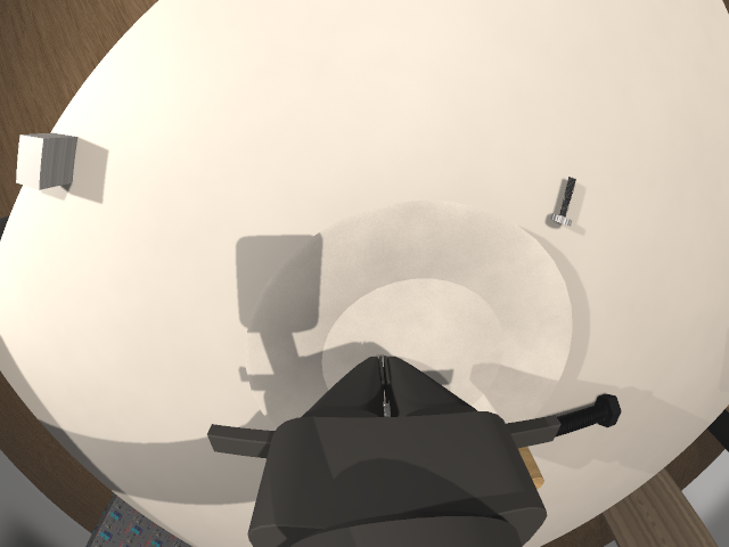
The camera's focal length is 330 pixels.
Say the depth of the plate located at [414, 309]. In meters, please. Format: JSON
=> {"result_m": 0.17}
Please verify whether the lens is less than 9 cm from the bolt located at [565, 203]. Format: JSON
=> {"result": false}
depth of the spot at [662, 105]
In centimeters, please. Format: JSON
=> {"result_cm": 13}
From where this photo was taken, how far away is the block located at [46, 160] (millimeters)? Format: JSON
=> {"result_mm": 112}
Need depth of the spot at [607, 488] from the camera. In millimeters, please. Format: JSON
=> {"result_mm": 274}
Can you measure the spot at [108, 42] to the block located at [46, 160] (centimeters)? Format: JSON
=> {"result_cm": 99}
